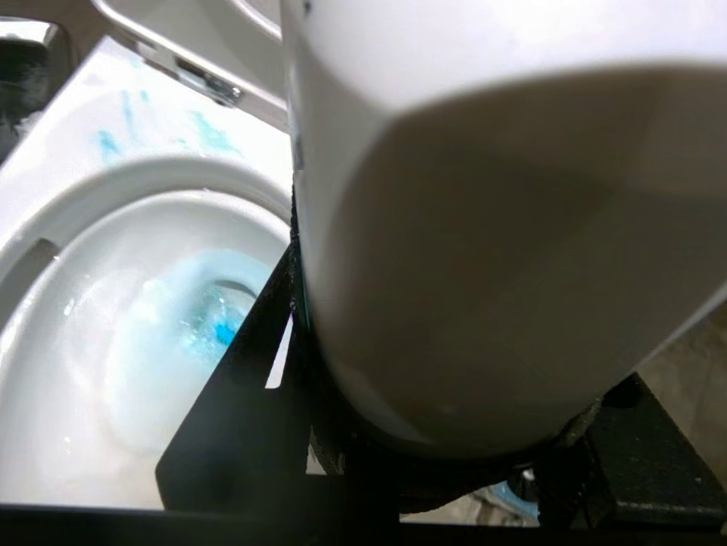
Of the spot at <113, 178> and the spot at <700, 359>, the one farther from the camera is the spot at <700, 359>.
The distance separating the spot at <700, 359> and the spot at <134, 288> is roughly 0.94 m.
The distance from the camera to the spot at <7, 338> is 0.44 m.
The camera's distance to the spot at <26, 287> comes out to 0.45 m.
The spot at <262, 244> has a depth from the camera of 0.55 m.
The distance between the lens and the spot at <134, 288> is 0.54 m.
